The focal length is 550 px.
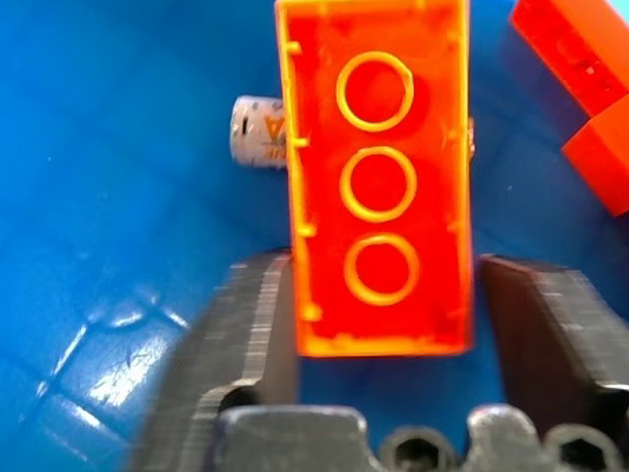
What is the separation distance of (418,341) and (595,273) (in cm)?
4.3

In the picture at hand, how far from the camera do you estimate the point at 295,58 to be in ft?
0.309

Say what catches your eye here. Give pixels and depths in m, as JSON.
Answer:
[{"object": "upside-down orange brick", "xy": [381, 174], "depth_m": 0.093}]

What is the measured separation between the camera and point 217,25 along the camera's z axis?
125mm

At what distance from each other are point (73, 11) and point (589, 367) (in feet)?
0.421

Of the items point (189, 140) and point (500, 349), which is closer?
point (500, 349)

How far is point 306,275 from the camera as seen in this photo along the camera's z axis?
0.095m

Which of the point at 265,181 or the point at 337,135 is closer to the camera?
the point at 337,135

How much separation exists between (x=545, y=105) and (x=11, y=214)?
0.116m

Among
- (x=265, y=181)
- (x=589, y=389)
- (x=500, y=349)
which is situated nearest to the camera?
(x=589, y=389)

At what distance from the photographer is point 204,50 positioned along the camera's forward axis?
124mm

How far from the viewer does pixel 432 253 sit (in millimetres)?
92

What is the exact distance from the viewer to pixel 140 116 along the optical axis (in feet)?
0.398

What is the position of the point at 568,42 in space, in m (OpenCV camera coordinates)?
(0.052, -0.040, 0.109)

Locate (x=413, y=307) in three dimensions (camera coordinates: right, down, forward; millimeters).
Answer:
(17, 12, 93)

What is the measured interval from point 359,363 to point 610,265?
0.181 feet

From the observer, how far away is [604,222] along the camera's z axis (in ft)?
0.356

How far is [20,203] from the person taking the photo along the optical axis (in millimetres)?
118
